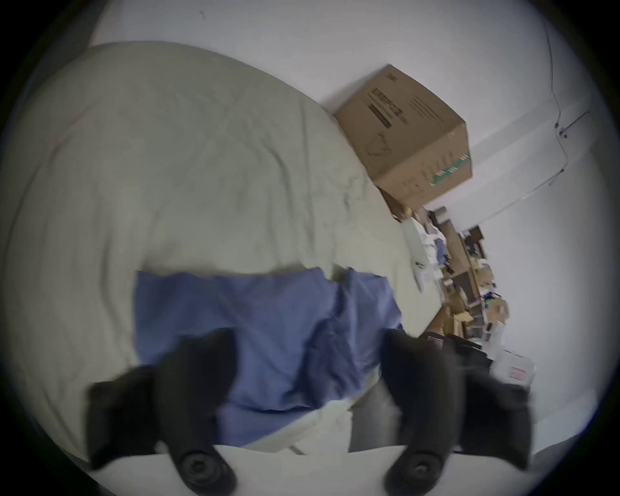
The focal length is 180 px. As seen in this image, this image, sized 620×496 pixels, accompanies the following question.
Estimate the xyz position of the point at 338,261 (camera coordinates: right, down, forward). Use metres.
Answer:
(0.051, 0.023, 0.327)

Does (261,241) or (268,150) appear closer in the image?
(261,241)

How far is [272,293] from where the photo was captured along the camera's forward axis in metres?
0.20

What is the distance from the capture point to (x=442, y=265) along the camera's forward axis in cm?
97.1

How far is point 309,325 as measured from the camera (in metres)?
0.22

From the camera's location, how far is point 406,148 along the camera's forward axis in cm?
61.6

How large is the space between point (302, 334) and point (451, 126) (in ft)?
2.73

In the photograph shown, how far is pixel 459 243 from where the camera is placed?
4.341 ft

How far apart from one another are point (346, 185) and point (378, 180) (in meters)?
0.31

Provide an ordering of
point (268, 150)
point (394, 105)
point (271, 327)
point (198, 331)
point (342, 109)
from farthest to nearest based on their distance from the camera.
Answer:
1. point (342, 109)
2. point (394, 105)
3. point (268, 150)
4. point (271, 327)
5. point (198, 331)

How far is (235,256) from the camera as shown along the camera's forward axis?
0.672 ft

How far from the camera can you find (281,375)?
0.553ft

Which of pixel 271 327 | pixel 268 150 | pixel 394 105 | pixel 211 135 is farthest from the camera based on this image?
pixel 394 105

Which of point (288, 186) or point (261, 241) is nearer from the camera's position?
point (261, 241)

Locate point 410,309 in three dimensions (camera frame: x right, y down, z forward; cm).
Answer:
(29.0, 17.5, 46.5)

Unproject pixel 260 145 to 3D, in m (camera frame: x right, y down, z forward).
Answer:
(-0.099, -0.205, 0.319)

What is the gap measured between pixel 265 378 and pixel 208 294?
0.344ft

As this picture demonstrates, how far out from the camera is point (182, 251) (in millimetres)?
164

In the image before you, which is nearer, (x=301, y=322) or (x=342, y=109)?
(x=301, y=322)

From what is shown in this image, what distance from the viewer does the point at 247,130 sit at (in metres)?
0.31

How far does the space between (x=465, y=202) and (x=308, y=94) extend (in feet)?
8.87

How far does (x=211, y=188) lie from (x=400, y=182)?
0.80 metres

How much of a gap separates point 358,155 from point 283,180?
639mm
